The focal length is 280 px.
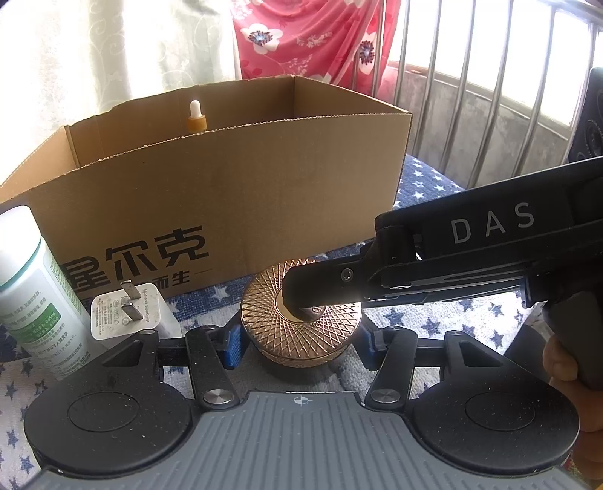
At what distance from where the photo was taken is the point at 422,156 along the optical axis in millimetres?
1093

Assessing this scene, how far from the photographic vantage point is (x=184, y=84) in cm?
88.0

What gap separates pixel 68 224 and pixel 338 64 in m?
1.297

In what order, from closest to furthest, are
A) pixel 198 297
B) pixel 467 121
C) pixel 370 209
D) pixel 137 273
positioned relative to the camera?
1. pixel 137 273
2. pixel 198 297
3. pixel 370 209
4. pixel 467 121

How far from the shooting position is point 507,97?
66.7 centimetres

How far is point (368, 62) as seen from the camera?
1108 millimetres

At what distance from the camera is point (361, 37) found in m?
0.963

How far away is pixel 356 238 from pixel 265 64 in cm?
135.7

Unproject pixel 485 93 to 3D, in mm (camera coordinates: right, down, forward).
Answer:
(646, -547, 731)

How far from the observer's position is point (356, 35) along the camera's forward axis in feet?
3.152

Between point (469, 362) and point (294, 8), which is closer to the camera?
point (469, 362)

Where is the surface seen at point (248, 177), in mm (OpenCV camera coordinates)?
(-29, -39, 150)

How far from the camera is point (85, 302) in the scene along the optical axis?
147 mm

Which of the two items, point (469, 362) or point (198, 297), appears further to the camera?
point (198, 297)

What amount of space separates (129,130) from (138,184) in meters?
0.212

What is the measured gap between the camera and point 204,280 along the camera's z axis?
184 millimetres

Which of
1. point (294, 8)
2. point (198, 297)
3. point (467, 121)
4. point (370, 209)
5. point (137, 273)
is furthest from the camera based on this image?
point (294, 8)

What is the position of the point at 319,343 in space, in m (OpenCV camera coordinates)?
(0.007, 0.039, 0.112)

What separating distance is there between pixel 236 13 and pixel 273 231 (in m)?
1.564

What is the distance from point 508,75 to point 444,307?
0.955 m

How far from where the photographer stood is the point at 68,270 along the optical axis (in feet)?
0.419

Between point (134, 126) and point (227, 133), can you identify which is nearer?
point (227, 133)

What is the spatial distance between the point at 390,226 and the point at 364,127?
10.2 cm
